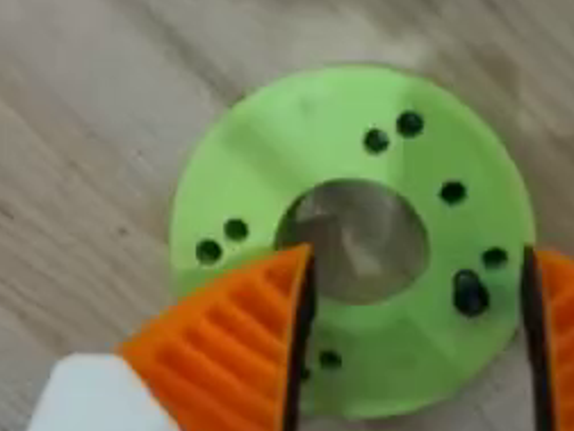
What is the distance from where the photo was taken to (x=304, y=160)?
0.679 feet

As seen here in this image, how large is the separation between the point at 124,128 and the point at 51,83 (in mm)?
21

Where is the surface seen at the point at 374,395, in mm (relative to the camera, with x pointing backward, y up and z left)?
(-210, -46, -22)

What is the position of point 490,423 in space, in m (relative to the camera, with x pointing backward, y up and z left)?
(-0.226, -0.058, -0.057)

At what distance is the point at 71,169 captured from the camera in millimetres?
230

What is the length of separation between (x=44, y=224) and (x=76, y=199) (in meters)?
0.01

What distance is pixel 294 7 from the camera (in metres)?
0.21

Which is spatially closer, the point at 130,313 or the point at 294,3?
the point at 294,3

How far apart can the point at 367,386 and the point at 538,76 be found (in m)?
0.09

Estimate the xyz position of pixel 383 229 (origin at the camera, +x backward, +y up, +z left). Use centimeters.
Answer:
(-21.7, -0.4, -2.5)

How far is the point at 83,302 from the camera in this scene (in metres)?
0.24

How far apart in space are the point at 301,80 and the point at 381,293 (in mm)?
58

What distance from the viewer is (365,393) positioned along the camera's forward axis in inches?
8.28

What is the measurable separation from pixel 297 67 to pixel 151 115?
40mm

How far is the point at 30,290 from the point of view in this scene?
238 millimetres

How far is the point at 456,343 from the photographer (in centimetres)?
20.6

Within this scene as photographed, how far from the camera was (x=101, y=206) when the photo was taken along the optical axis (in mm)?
231

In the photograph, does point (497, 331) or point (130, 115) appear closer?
point (497, 331)

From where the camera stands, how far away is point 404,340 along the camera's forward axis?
208 mm

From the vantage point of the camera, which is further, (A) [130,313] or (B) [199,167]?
(A) [130,313]
